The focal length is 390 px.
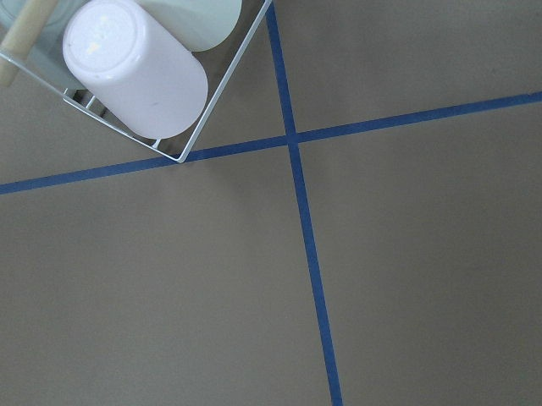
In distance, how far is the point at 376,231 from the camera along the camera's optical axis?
0.378 metres

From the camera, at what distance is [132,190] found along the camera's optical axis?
38.8cm

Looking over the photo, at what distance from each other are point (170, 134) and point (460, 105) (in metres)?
0.276

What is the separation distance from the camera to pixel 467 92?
15.03 inches

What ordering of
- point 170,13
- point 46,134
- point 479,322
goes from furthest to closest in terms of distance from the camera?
point 46,134
point 479,322
point 170,13

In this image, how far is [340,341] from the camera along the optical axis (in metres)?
0.373

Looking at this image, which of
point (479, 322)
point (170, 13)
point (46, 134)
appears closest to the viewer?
point (170, 13)

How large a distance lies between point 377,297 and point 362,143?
5.84 inches

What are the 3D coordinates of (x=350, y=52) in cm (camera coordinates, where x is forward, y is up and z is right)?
(38.8, 15.0, 7.8)

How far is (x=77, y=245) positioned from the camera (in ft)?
1.269

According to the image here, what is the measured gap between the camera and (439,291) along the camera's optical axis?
37.2cm

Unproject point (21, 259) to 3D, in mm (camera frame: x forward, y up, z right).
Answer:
(388, -53, -247)

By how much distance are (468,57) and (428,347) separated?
0.282 meters

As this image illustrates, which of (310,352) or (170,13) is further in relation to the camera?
(310,352)

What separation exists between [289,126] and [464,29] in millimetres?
197

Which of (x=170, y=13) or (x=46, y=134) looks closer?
(x=170, y=13)

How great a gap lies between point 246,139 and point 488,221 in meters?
0.245

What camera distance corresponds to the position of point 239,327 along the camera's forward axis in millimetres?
377

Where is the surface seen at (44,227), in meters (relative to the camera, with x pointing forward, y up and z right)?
(0.389, -0.022, -0.225)

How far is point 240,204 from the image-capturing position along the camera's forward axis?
1.258 feet

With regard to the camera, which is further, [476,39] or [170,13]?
[476,39]

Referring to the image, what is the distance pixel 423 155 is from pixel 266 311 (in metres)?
0.213

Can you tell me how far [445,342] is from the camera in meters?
0.369
